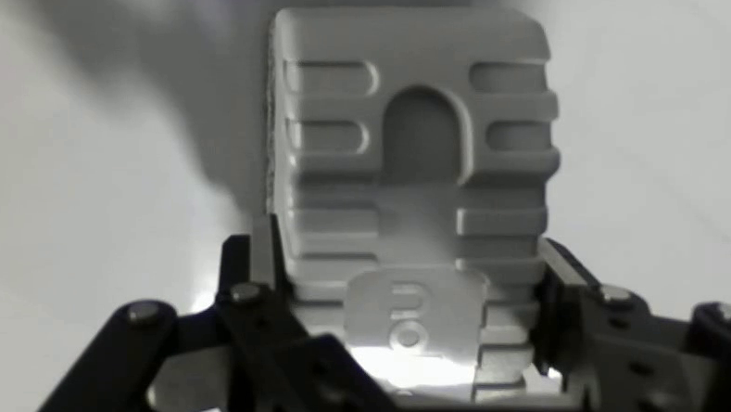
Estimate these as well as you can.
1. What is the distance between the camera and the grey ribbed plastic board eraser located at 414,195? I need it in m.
Close to 0.139 meters.
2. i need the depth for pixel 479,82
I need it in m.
Pixel 479,82 sits about 0.138 meters away.
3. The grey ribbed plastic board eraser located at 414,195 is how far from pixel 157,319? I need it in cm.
That's roughly 5.7 centimeters.
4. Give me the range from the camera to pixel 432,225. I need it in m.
Its depth is about 0.140 meters.
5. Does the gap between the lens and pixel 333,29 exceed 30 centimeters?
No.
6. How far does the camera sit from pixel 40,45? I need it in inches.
Its depth is about 6.1 inches.
